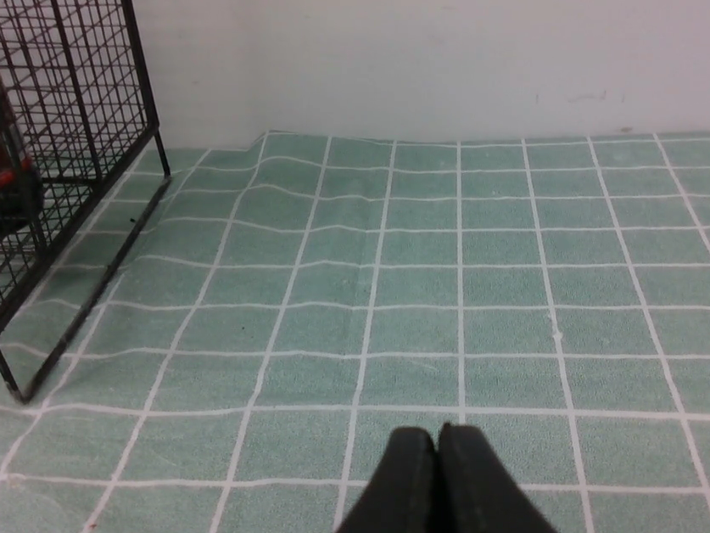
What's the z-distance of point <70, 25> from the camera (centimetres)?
~45.9 centimetres
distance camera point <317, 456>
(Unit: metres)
~0.325 metres
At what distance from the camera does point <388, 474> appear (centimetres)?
~9.7 centimetres
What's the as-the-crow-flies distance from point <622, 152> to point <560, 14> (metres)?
~0.104 metres
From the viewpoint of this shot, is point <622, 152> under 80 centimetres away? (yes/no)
yes
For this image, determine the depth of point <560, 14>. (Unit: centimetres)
~51.5 centimetres
